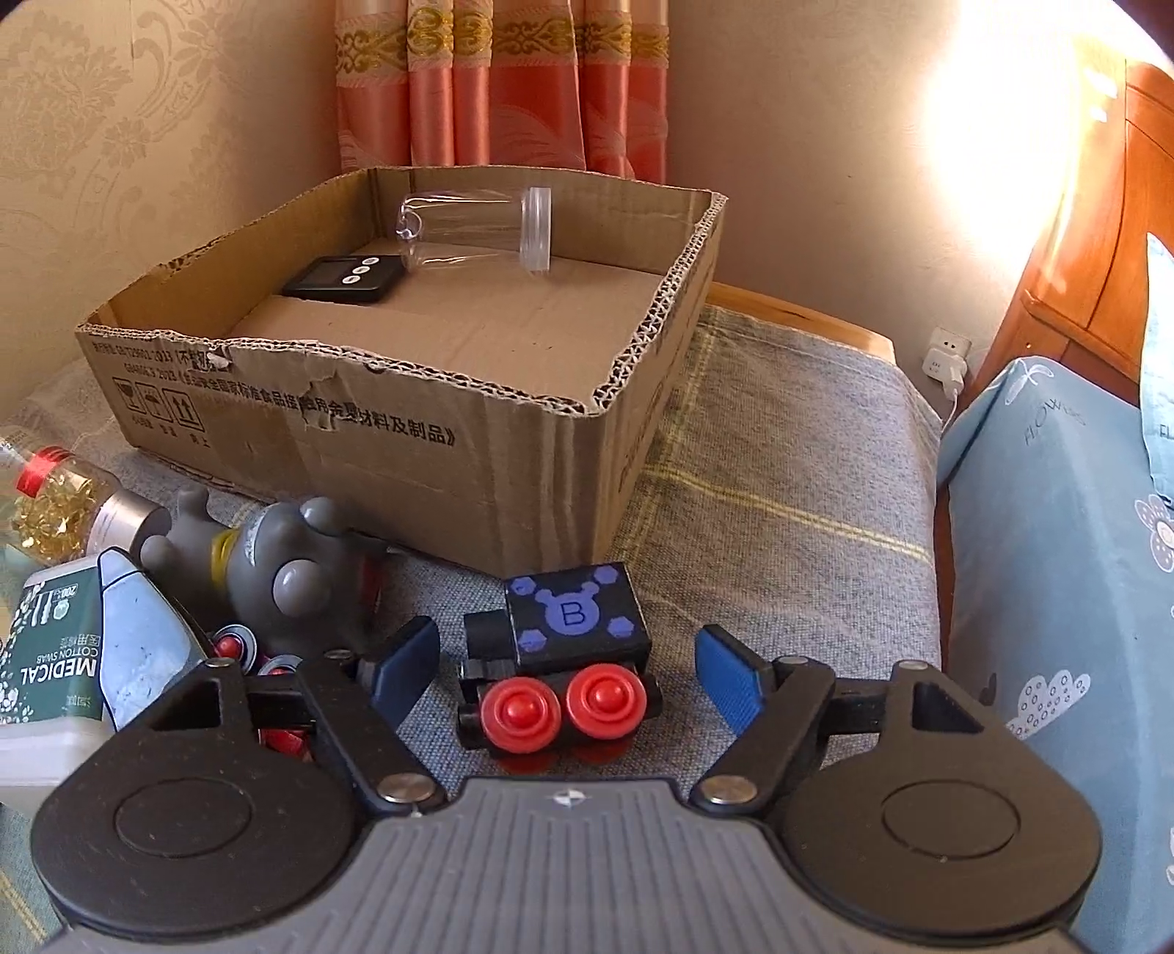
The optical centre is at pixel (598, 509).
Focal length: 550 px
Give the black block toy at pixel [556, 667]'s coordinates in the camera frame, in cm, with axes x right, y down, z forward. (-0.3, 3.8, 12.4)
